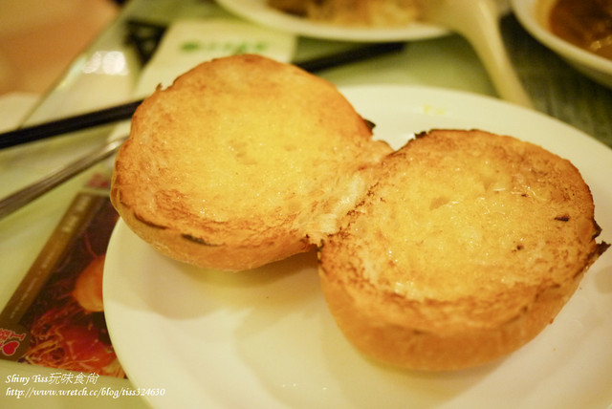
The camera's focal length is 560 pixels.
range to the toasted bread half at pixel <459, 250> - 7 in
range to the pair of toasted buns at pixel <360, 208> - 8 in
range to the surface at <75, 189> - 10 in
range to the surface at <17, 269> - 9 in
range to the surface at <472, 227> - 8 in
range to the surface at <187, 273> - 8 in
